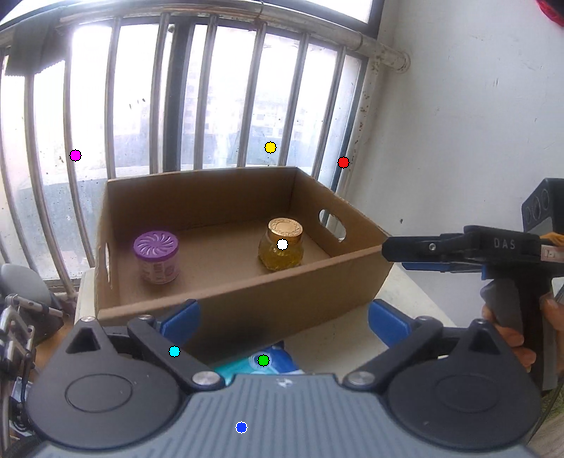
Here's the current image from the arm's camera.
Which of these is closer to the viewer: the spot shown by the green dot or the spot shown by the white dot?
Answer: spot shown by the green dot
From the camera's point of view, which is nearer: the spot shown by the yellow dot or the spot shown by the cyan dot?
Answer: spot shown by the cyan dot
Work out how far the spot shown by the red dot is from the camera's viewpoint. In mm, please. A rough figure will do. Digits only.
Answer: 1011
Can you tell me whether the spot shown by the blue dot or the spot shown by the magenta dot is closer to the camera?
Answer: spot shown by the blue dot
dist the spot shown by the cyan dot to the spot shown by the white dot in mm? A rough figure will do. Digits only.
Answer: 401
